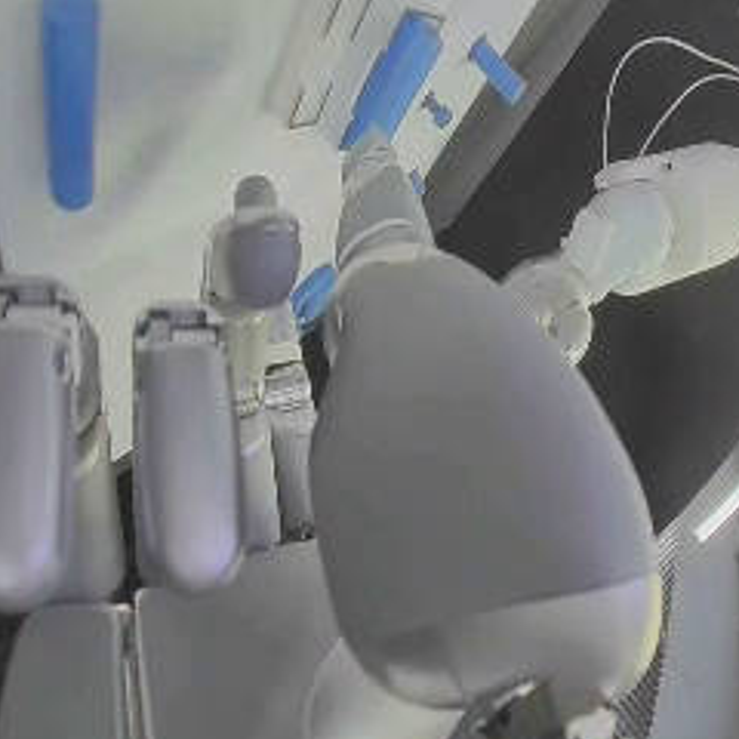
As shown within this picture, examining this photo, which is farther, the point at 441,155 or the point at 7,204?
the point at 441,155

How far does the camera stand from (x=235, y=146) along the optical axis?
0.524ft

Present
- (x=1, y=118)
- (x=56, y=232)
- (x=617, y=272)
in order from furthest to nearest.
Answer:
1. (x=617, y=272)
2. (x=56, y=232)
3. (x=1, y=118)

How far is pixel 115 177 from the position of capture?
121 mm

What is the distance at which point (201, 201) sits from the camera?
0.559 ft

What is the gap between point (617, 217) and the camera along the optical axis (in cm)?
35.7

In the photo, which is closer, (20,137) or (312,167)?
(20,137)

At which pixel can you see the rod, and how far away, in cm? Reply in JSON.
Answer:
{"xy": [72, 93], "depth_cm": 7.3}

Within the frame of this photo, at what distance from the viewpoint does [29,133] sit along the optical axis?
0.083 meters

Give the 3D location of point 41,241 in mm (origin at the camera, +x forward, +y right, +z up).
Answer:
(112, -112, 31)

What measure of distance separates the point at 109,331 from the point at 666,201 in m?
0.489

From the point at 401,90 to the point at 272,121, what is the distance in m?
0.060

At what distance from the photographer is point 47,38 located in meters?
0.061

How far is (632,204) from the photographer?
1.164 feet

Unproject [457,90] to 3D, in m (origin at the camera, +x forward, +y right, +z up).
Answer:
(0.292, 0.071, 0.173)

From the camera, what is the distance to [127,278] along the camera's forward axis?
0.546 ft

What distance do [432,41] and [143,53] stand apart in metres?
0.121

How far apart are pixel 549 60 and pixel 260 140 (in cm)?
50.3
